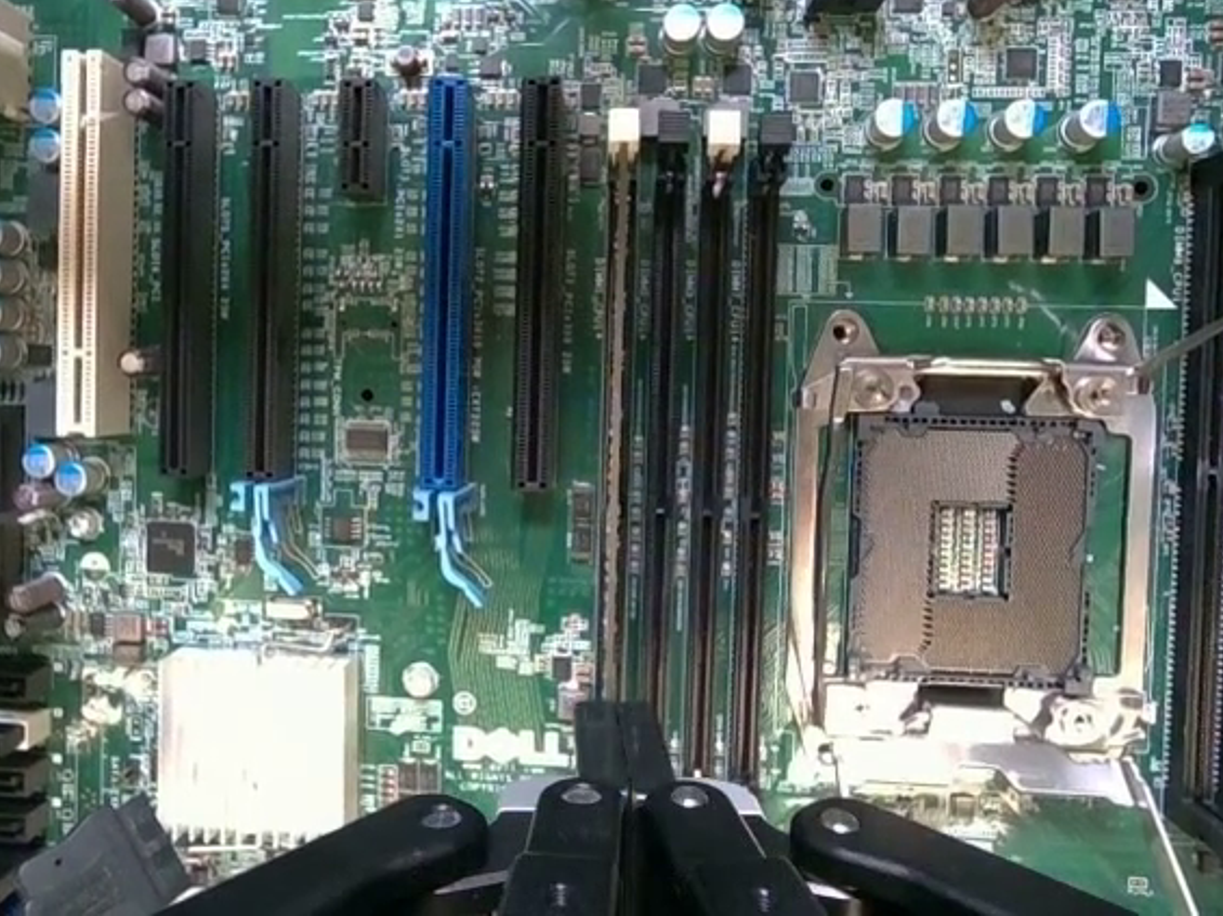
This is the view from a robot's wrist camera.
**Question:** Set the gripper width for the CPU socket: how wide is it?
**Answer:** 79mm

**Question:** Give the depth of the ram relative to the camera.
**Answer:** 191mm

